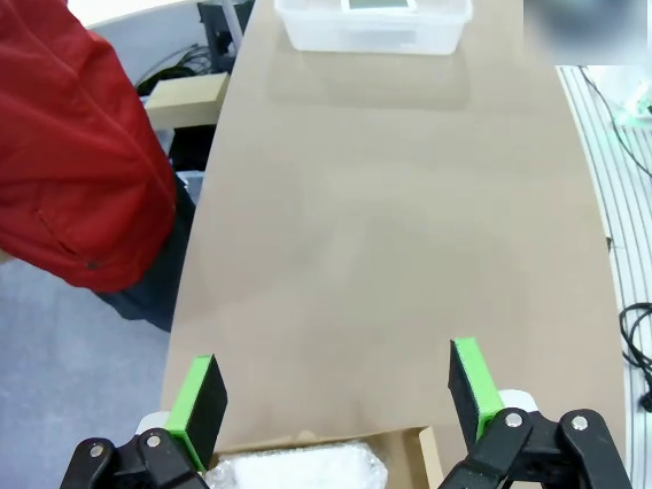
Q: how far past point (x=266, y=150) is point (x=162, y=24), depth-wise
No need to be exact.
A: 1.65 m
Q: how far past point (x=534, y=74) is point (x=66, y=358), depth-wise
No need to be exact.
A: 0.81 m
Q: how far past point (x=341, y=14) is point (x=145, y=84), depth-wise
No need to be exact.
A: 1.31 m
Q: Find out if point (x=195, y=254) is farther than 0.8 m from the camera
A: no
